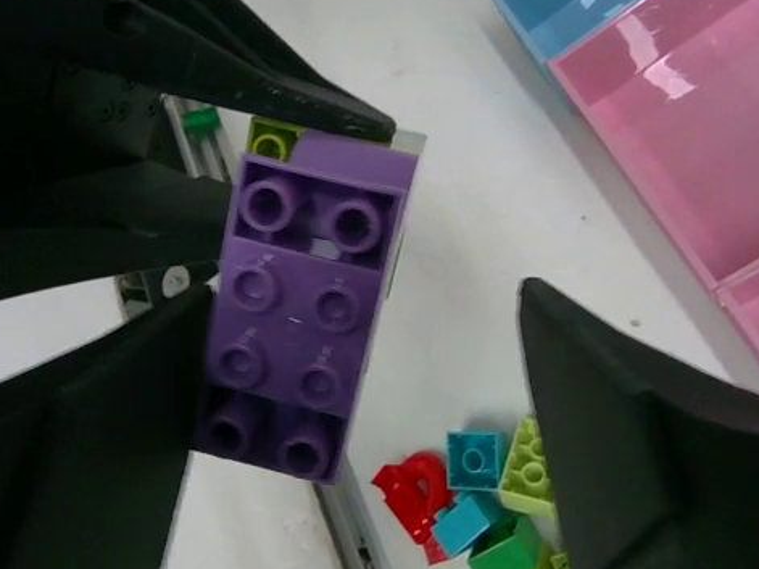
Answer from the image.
Would taping a card over the right half of the image leave the wide pink bin near [743, 94] mostly uncovered? no
Where would you grab the wide pink bin near [743, 94], its right or left side, to pull it out toward the nearest side edge of the image? right
